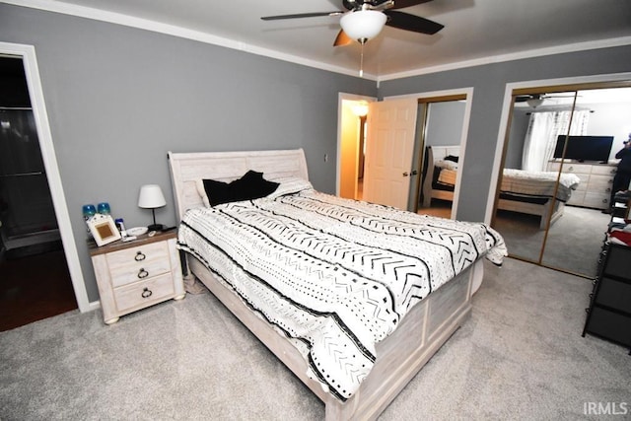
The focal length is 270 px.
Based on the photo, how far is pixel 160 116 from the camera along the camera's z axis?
2623mm

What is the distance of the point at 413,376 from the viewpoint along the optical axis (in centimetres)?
178

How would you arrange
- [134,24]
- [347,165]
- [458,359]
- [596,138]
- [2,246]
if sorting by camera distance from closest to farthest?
[458,359], [134,24], [596,138], [2,246], [347,165]

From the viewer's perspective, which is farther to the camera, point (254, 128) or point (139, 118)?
point (254, 128)

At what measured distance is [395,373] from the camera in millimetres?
1634

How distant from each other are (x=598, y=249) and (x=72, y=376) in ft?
16.5

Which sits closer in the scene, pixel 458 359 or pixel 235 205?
pixel 458 359

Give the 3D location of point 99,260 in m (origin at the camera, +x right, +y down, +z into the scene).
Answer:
(-1.70, 0.40, 2.15)

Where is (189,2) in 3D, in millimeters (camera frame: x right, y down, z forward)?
(-957, -1583, 2078)

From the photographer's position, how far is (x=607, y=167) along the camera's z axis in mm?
2922

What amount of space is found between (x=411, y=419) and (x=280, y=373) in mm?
827

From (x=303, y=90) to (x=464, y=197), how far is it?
2703 millimetres

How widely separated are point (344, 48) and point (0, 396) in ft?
13.1

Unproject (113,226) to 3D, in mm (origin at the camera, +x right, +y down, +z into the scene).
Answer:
(-1699, 133, 2301)

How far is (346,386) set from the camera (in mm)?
1136

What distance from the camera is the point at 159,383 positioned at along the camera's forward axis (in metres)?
1.74

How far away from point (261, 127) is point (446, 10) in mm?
2148

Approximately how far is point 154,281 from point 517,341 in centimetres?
305

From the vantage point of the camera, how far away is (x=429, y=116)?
4633mm

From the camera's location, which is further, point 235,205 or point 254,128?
point 254,128

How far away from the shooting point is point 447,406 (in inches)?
62.5

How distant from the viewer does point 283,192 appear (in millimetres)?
3174

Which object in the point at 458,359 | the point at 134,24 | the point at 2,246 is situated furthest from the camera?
the point at 2,246
